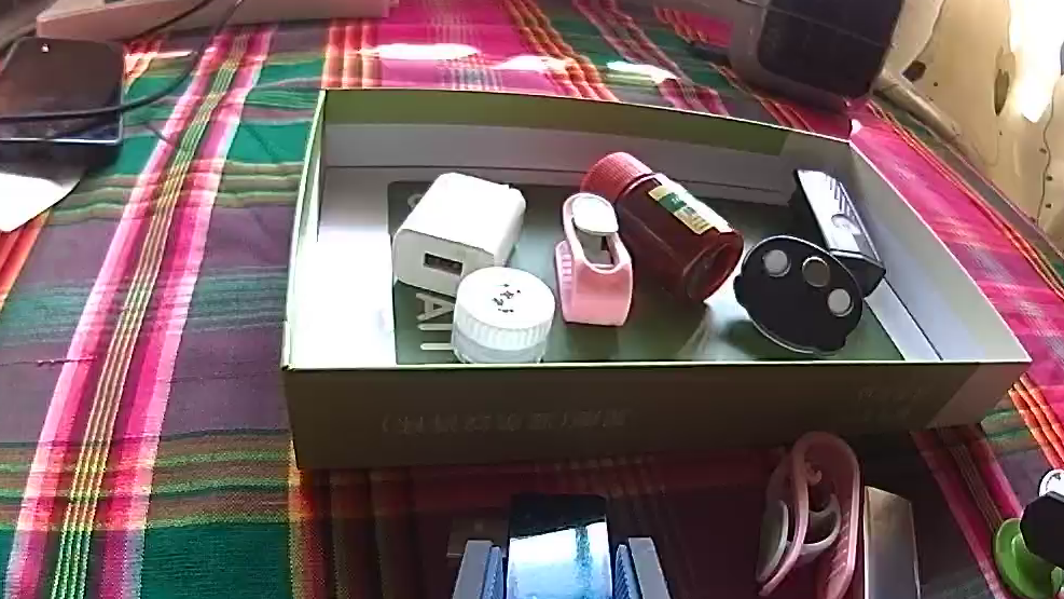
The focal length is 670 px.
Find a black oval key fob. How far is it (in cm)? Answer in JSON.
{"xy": [797, 290], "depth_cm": 21.8}
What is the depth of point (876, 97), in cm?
50.6
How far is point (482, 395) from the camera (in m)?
0.145
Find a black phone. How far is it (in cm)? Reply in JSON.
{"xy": [47, 76], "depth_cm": 23.4}
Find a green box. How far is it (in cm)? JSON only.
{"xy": [377, 392], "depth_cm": 13.8}
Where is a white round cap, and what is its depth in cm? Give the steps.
Position in the image: (502, 310)
Edges: (453, 315), (553, 315)
Size in the image = 553 - 453 = 100 px
Real size ≈ 2.7 cm
Distance from the camera = focal length · real size / size in the image = 670 · 2.7 / 100 = 18.1 cm
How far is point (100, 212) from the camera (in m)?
0.205
